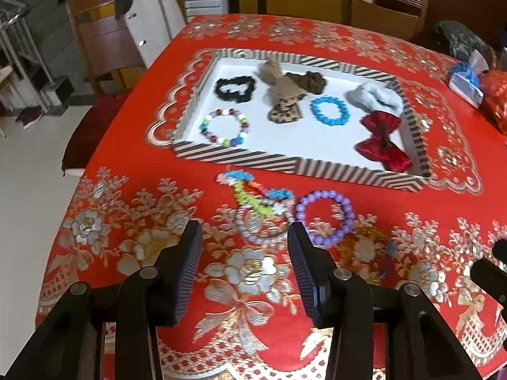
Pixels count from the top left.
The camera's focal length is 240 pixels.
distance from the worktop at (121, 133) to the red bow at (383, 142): 38.5 cm
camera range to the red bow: 29.6 cm
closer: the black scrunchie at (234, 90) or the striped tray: the striped tray
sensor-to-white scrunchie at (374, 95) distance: 32.6 cm
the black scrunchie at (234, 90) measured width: 6.6 cm
